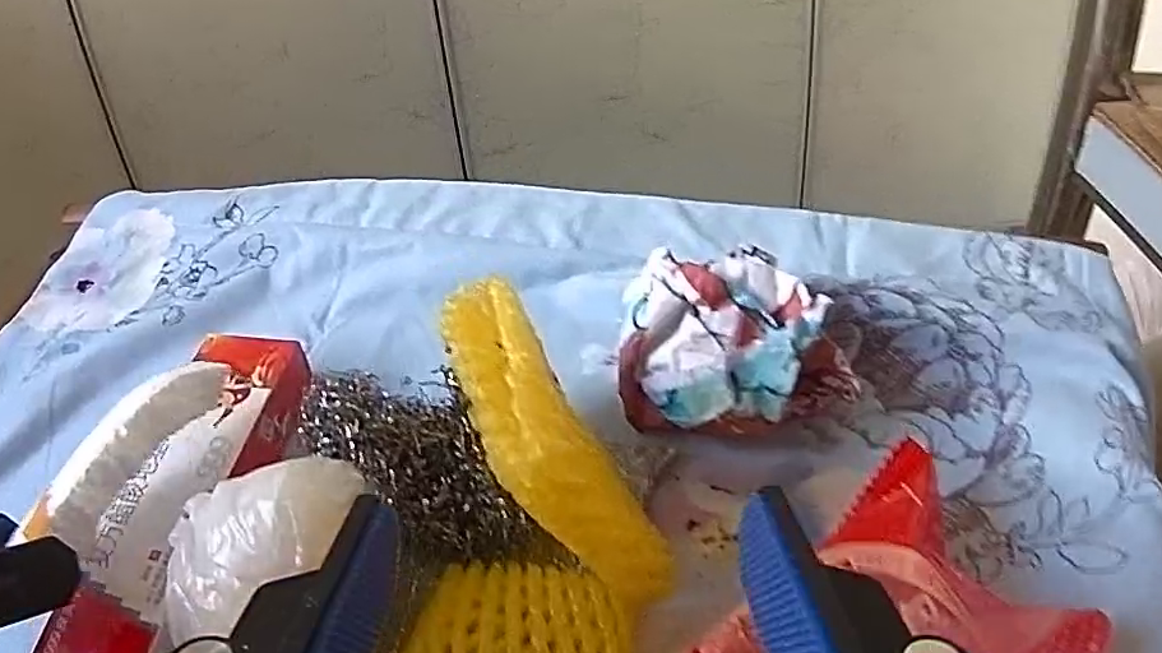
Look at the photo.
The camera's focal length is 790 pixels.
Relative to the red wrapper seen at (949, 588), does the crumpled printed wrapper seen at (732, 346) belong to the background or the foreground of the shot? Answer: the background
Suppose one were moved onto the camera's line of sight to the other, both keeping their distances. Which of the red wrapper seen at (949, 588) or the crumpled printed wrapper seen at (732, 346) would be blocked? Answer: the crumpled printed wrapper
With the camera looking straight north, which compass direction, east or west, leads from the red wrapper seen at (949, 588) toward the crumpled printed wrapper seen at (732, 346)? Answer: west
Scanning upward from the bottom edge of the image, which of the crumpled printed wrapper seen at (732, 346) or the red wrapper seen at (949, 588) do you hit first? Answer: the red wrapper
